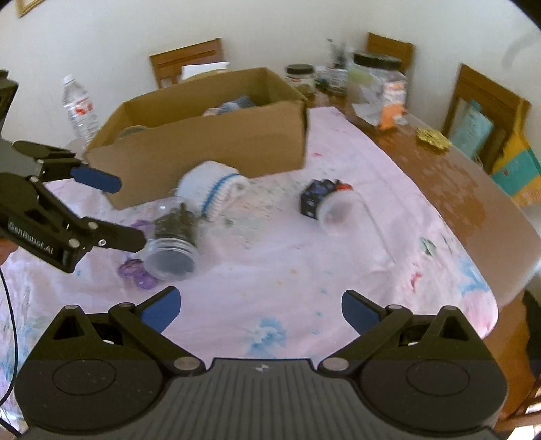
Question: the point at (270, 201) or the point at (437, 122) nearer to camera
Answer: point at (270, 201)

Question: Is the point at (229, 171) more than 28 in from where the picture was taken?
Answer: no

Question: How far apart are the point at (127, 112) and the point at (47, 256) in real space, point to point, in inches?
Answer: 16.5

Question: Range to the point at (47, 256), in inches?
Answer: 4.0

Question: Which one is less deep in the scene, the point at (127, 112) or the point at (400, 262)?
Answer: point at (400, 262)

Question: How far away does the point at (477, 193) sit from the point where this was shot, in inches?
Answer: 11.2

